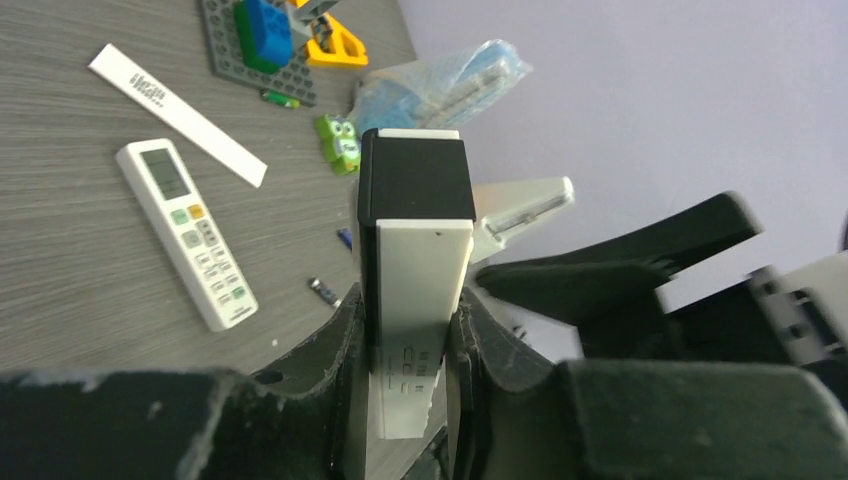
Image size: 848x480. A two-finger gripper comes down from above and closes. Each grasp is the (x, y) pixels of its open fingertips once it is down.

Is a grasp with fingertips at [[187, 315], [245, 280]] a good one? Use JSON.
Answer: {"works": false, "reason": "off_balance"}

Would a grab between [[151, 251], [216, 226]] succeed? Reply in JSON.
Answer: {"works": true}

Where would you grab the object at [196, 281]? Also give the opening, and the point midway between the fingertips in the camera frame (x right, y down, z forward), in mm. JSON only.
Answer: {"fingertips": [[130, 240], [217, 207]], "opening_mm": 77, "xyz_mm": [-187, -14, 326]}

